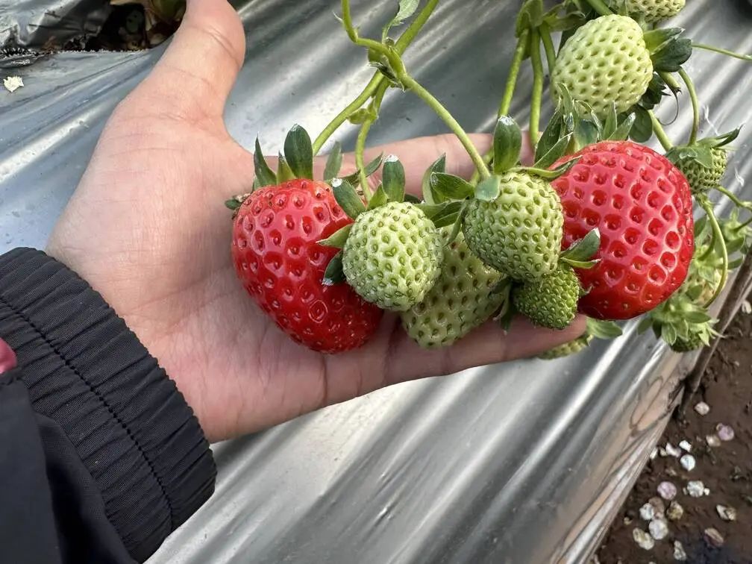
Could you tell me whether the red ripe strawberry near (x=629, y=227) would fit into a gap 100 millimeters wide?
Answer:
yes
What's the depth of the green unripe strawberry near (x=454, y=298) in this frame? Reply in plain English.
Answer:
I'd estimate 286 millimeters.
If I drew a straight line from the green unripe strawberry near (x=454, y=298) to the red ripe strawberry near (x=629, y=227), how long would it be? Reply in plain English.
Answer:
I'd say 50 millimeters.
